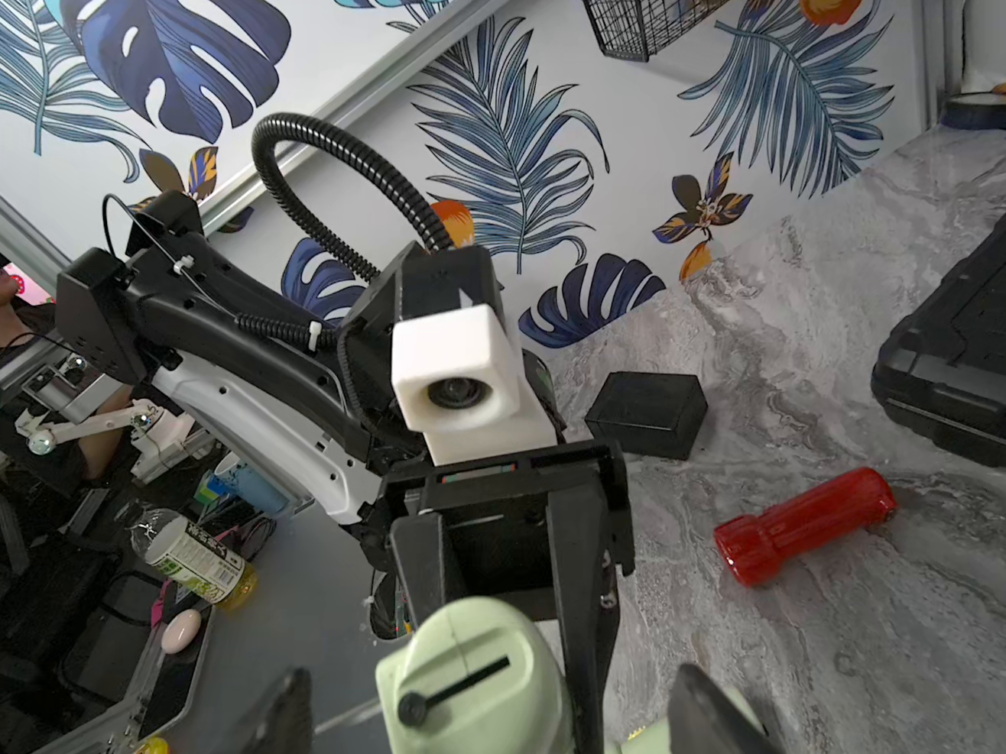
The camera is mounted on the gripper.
check: width of the small black box < 5cm?
No.
How far is the small black box from where the picture was taken? Roughly is fine.
52cm.
